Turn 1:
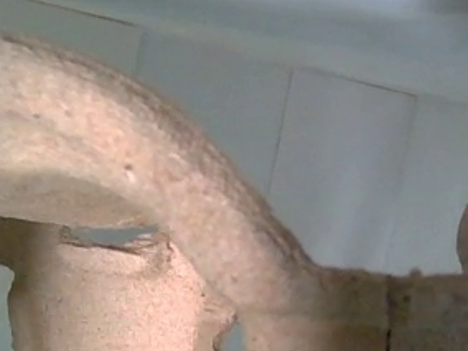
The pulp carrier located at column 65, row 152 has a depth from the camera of 0.066 m.
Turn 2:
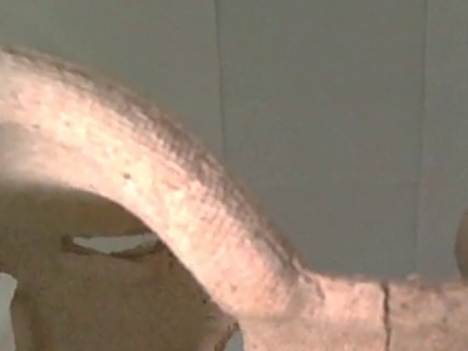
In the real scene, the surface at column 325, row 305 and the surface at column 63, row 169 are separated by 0.031 m, point to point.
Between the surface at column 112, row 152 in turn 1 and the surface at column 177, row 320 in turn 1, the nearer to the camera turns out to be the surface at column 112, row 152 in turn 1.
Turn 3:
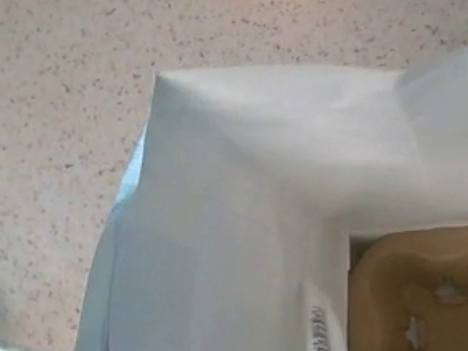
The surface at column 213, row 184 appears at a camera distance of 0.189 m.
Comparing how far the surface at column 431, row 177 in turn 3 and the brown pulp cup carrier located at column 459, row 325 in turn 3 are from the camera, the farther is the brown pulp cup carrier located at column 459, row 325 in turn 3.
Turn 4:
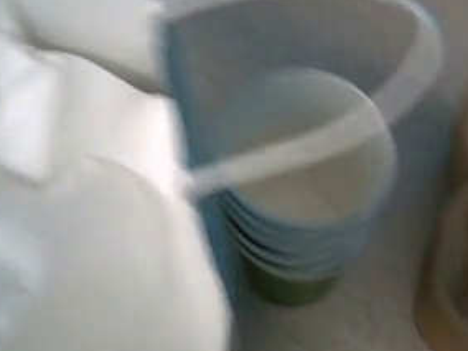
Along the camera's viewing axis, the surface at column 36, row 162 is 0.275 m out.
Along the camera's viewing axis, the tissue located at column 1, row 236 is 0.246 m out.
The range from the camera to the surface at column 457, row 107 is 0.529 m.
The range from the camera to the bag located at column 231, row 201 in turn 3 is 0.202 m.
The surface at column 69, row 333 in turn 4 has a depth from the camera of 0.223 m.
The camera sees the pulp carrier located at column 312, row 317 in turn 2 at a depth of 0.064 m.
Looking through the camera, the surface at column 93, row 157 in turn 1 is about 0.065 m away.
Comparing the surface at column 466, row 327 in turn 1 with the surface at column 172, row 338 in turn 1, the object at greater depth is the surface at column 172, row 338 in turn 1.
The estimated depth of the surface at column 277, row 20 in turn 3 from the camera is 0.458 m.
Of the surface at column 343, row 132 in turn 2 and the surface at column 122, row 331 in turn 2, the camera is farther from the surface at column 343, row 132 in turn 2.
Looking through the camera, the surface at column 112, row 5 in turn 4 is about 0.280 m away.
